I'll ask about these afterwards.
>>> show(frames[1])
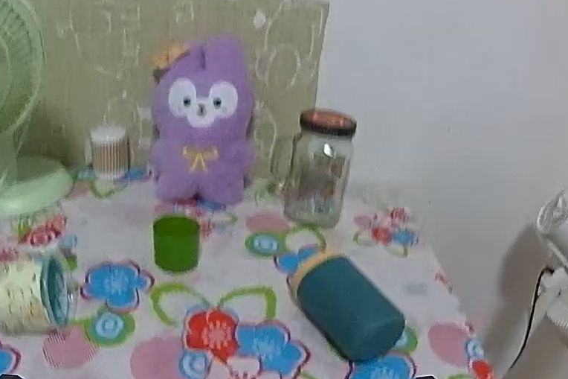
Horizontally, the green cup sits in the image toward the left.
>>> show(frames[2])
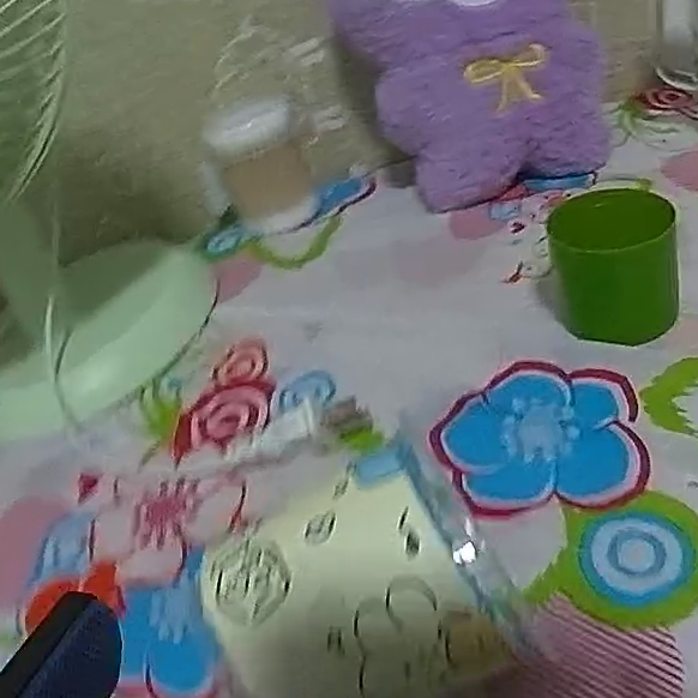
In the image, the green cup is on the right.
